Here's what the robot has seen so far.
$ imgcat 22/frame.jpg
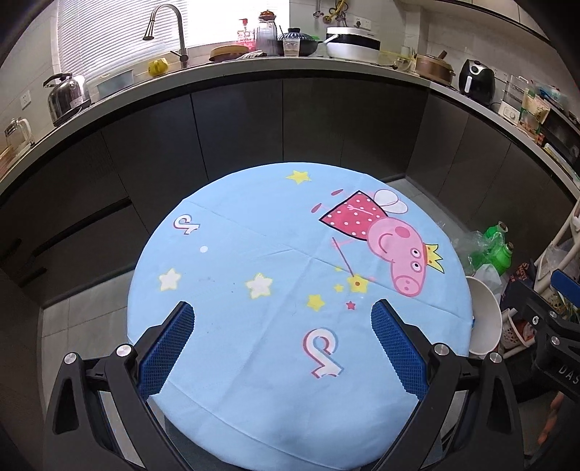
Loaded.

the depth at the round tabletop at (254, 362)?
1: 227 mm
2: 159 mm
1

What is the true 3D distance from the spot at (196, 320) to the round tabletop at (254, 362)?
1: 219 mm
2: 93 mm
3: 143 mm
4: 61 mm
2

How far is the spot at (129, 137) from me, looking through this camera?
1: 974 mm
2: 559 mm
2

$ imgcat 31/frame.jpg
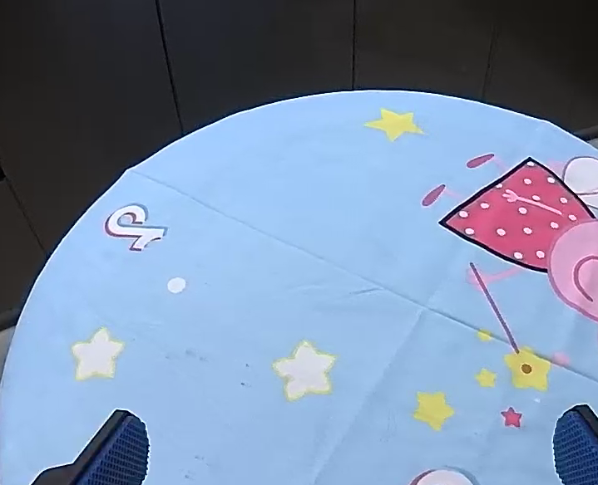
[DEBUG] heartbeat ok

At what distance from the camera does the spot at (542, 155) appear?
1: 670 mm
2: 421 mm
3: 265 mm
2

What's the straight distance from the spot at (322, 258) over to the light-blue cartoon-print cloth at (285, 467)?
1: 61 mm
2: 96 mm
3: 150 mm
3

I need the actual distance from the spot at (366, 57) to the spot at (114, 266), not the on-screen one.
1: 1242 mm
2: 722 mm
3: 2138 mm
2

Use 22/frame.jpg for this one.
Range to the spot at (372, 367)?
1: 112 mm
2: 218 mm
2

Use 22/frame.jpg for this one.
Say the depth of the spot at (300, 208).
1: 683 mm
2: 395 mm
2

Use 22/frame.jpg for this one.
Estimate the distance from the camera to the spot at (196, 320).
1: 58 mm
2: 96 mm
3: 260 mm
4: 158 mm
3

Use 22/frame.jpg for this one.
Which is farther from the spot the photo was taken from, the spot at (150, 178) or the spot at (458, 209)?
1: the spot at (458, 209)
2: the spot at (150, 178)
1

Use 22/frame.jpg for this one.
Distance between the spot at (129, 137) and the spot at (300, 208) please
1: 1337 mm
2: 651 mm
2

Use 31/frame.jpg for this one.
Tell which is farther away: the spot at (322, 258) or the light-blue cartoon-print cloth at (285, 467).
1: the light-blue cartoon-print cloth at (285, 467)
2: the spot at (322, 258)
2

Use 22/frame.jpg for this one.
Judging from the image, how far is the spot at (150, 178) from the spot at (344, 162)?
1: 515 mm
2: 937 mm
2

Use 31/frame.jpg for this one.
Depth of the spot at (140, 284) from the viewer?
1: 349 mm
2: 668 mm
1

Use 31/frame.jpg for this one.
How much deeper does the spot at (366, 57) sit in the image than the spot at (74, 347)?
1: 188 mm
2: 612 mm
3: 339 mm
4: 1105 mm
2

